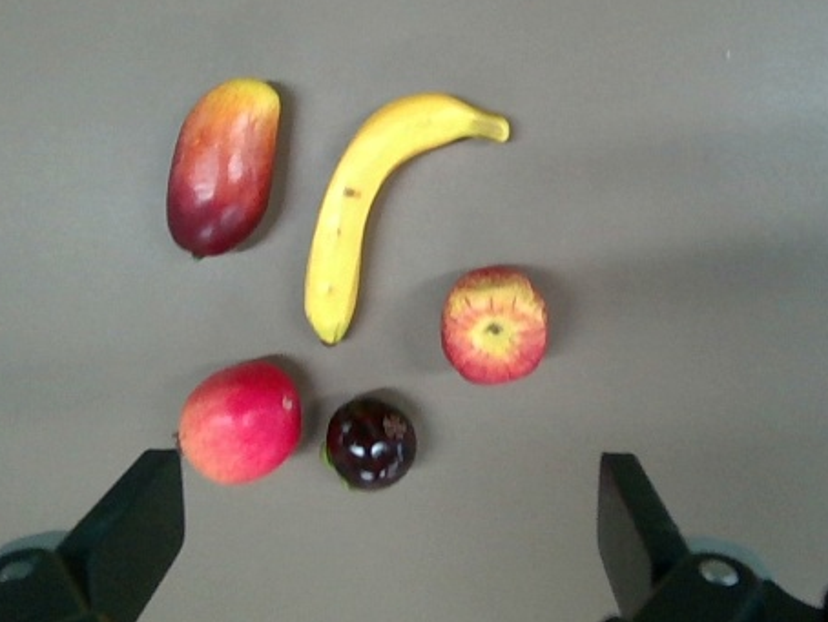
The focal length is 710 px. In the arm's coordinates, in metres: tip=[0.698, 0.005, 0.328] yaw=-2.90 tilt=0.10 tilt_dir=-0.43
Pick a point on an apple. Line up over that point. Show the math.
Apple: pixel (495, 312)
Going straight down, the gripper lands at: (451, 309)
Offset right in the picture ≈ 0.026 m
Offset up in the picture ≈ -0.001 m
Picture right, in the arm's axes = (cos(yaw), sin(yaw)) = (cos(-2.90), sin(-2.90)) = (-0.971, -0.239)
Picture up, in the arm's axes = (-sin(yaw), cos(yaw)) = (0.239, -0.971)
Move = offset right * picture right + offset up * picture up = 0.026 * (-0.971, -0.239) + (-0.001) * (0.239, -0.971) = (-0.025, -0.005) m
Goal = tip + move = (0.698, 0.005) + (-0.025, -0.005) = (0.673, 0.000) m
Distance to move = sqrt((-0.025)^2 + (-0.005)^2) = 0.025 m
Lined up before moving (within 0.02 m)? 0.025 >= 0.02, so no
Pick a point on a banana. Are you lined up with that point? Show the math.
Banana: pixel (411, 126)
Going straight down, the gripper lands at: (451, 309)
Offset right in the picture ≈ -0.024 m
Offset up in the picture ≈ 0.115 m
Picture right, in the arm's axes = (cos(yaw), sin(yaw)) = (cos(-2.90), sin(-2.90)) = (-0.971, -0.239)
Picture up, in the arm's axes = (-sin(yaw), cos(yaw)) = (0.239, -0.971)
Move = offset right * picture right + offset up * picture up = -0.024 * (-0.971, -0.239) + 0.115 * (0.239, -0.971) = (0.051, -0.106) m
Goal = tip + move = (0.698, 0.005) + (0.051, -0.106) = (0.749, -0.101) m
Distance to move = sqrt(0.051^2 + (-0.106)^2) = 0.118 m
Lined up (within 0.02 m)? 0.118 >= 0.02, so no
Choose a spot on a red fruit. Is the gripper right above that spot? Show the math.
Red fruit: pixel (239, 427)
Going straight down, the gripper lands at: (451, 309)
Offset right in the picture ≈ -0.134 m
Offset up in the picture ≈ -0.072 m
Picture right, in the arm's axes = (cos(yaw), sin(yaw)) = (cos(-2.90), sin(-2.90)) = (-0.971, -0.239)
Picture up, in the arm's axes = (-sin(yaw), cos(yaw)) = (0.239, -0.971)
Move = offset right * picture right + offset up * picture up = -0.134 * (-0.971, -0.239) + (-0.072) * (0.239, -0.971) = (0.113, 0.102) m
Goal = tip + move = (0.698, 0.005) + (0.113, 0.102) = (0.811, 0.107) m
Distance to move = sqrt(0.113^2 + 0.102^2) = 0.152 m
Lined up (within 0.02 m)? 0.152 >= 0.02, so no
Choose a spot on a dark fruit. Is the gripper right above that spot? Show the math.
Dark fruit: pixel (369, 445)
Going straight down, the gripper lands at: (451, 309)
Offset right in the picture ≈ -0.055 m
Offset up in the picture ≈ -0.088 m
Picture right, in the arm's axes = (cos(yaw), sin(yaw)) = (cos(-2.90), sin(-2.90)) = (-0.971, -0.239)
Picture up, in the arm's axes = (-sin(yaw), cos(yaw)) = (0.239, -0.971)
Move = offset right * picture right + offset up * picture up = -0.055 * (-0.971, -0.239) + (-0.088) * (0.239, -0.971) = (0.032, 0.099) m
Goal = tip + move = (0.698, 0.005) + (0.032, 0.099) = (0.730, 0.104) m
Distance to move = sqrt(0.032^2 + 0.099^2) = 0.104 m
Lined up (within 0.02 m)? 0.104 >= 0.02, so no
